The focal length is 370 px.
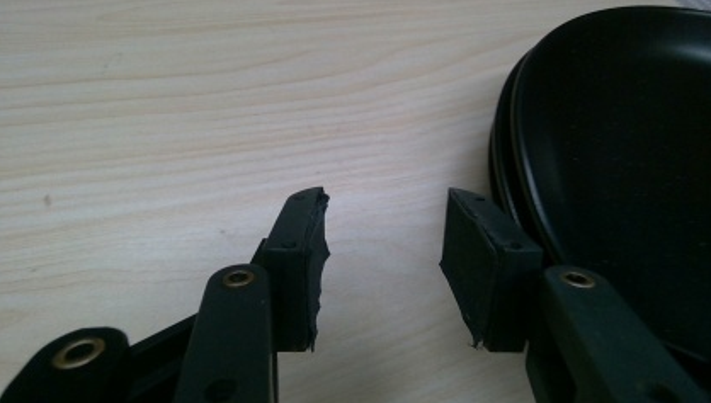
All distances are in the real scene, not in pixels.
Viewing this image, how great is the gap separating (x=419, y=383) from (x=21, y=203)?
16.7cm

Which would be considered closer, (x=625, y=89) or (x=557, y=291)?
(x=557, y=291)

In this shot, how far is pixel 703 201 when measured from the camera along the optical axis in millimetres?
172

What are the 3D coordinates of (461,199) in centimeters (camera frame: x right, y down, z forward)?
(2.8, 0.0, 9.6)

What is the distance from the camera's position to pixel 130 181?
0.507 feet

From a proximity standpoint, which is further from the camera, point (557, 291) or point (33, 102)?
point (33, 102)

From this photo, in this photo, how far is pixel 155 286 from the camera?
13.4cm

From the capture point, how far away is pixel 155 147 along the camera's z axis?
0.16 m

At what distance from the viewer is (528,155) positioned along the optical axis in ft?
0.42

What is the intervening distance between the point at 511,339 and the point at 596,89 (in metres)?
0.16

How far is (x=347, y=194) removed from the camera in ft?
0.53

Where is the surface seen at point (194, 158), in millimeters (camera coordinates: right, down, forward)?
(-71, -19, 164)

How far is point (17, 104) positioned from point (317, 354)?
0.18m

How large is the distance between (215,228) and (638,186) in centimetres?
19.1

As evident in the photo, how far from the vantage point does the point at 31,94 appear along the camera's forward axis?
172 millimetres

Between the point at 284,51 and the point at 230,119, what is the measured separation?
5.6 cm

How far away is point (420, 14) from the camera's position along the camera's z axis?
0.774 feet

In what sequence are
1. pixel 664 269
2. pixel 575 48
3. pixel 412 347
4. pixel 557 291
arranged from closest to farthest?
pixel 557 291, pixel 412 347, pixel 664 269, pixel 575 48

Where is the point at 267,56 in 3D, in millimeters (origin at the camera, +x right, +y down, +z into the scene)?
(-48, -79, 201)

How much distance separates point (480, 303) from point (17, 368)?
14.3cm

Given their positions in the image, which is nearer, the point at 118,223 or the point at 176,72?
the point at 118,223

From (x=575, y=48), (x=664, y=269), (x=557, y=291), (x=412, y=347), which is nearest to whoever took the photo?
(x=557, y=291)

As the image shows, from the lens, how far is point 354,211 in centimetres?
15.8
